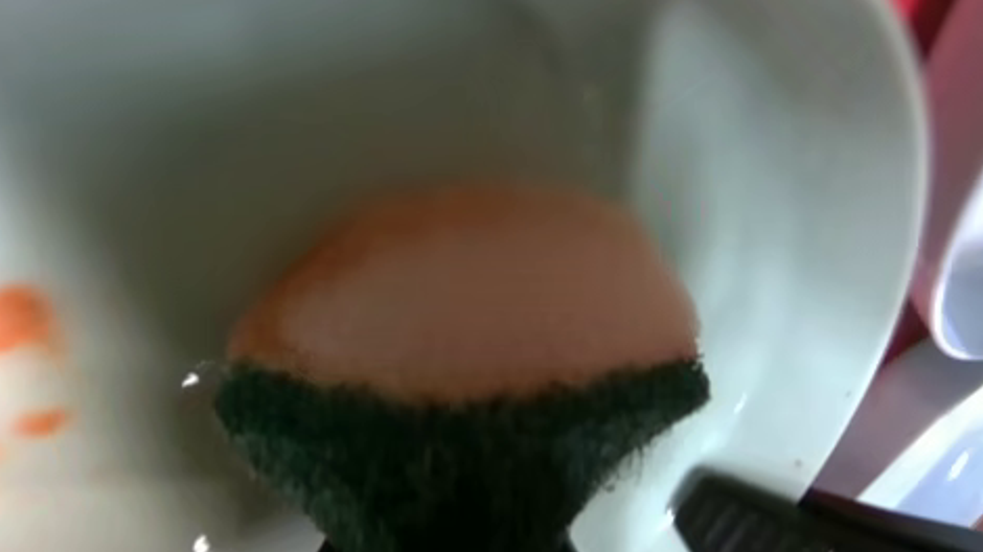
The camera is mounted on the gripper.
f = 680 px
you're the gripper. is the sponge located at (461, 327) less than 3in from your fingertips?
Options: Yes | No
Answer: Yes
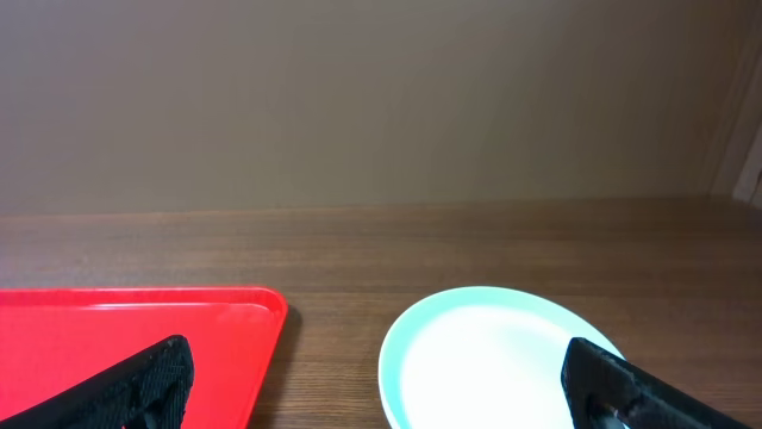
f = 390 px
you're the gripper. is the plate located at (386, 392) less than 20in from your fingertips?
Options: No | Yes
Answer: Yes
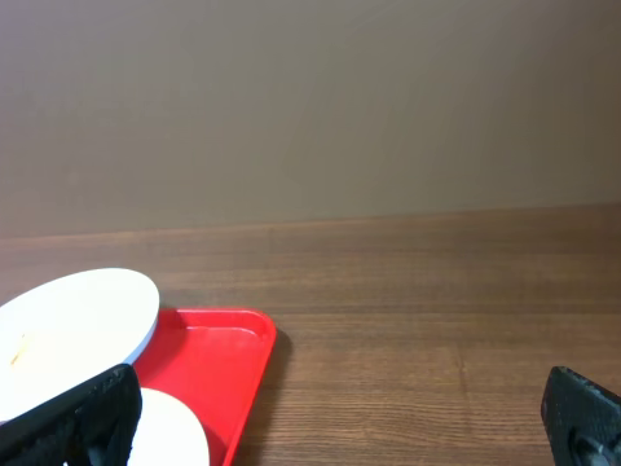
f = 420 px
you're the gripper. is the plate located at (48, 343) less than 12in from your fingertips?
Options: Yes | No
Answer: No
